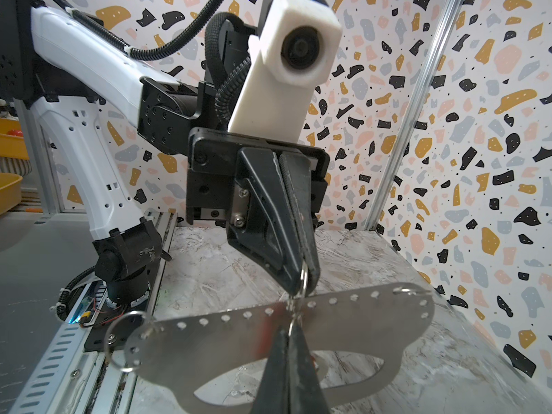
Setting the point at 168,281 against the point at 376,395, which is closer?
the point at 376,395

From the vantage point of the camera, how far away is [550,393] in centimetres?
43.6

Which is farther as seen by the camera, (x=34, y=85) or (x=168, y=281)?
(x=168, y=281)

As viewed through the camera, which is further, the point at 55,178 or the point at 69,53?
the point at 55,178

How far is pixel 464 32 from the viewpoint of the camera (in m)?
0.628

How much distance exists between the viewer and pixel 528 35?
49.5 cm

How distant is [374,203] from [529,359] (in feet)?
1.834

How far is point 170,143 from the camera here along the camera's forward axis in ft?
0.772

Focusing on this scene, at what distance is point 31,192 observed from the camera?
712 millimetres

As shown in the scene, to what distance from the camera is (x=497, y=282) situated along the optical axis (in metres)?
0.528

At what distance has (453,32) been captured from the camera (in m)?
0.658

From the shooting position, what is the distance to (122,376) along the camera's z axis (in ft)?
1.157

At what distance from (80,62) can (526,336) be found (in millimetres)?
887

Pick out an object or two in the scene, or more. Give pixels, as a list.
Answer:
- thin wire ring (305,278)

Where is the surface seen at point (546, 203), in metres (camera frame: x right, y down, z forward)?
(0.569, -0.007, 0.455)

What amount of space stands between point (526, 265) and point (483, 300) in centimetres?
12.8

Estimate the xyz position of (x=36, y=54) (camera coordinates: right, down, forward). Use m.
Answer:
(-0.282, -0.169, 0.289)

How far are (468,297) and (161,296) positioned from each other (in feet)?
2.453
